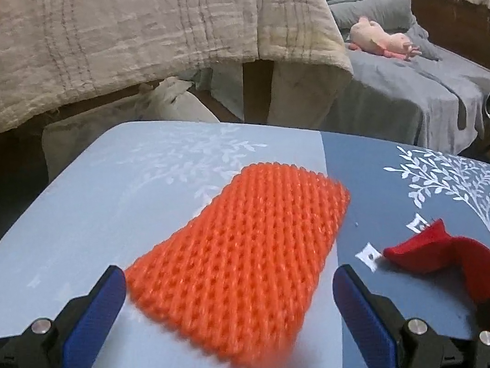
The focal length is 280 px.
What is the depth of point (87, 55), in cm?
36.0
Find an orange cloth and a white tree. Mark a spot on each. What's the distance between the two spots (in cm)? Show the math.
Orange cloth: at (234, 280), depth ≈ 14.7 cm
White tree: at (432, 172), depth ≈ 24.6 cm
Difference across the image ≈ 22.8 cm
Depth difference = 24.6 - 14.7 = 9.9 cm
Total distance = sqrt(difference across the image^2 + depth difference^2) = sqrt(22.8^2 + 9.9^2) = 24.9 cm
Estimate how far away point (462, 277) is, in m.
0.149
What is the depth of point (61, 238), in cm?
19.8
